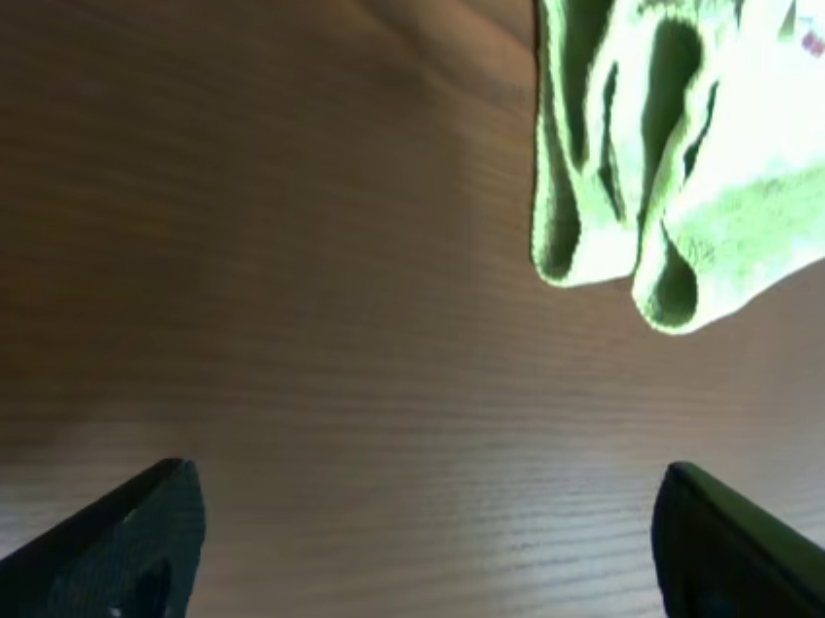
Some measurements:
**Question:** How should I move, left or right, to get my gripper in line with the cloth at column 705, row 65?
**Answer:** right

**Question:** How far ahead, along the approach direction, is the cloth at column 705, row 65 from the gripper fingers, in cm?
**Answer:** 9.3 cm

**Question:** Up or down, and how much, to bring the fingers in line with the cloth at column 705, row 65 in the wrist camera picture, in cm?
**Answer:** up by 4.9 cm

